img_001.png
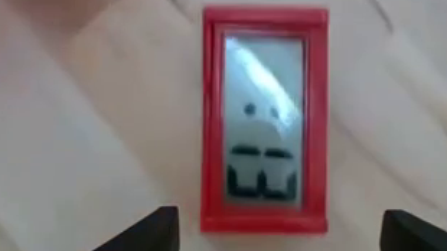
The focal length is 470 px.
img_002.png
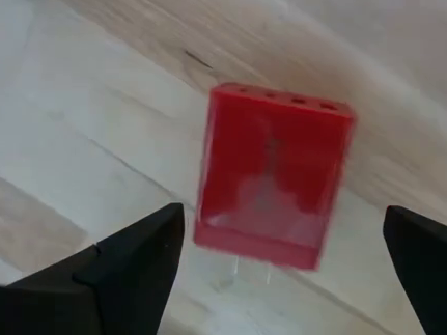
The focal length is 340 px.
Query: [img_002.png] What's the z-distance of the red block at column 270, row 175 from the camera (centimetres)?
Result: 10.4 cm
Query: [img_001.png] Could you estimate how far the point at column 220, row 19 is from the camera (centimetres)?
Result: 13.7 cm
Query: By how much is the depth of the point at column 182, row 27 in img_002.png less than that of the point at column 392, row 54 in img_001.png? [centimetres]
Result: 2.6 cm
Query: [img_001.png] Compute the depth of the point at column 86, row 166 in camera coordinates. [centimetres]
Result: 14.5 cm
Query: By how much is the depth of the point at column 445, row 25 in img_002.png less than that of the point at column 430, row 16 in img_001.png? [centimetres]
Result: 4.9 cm
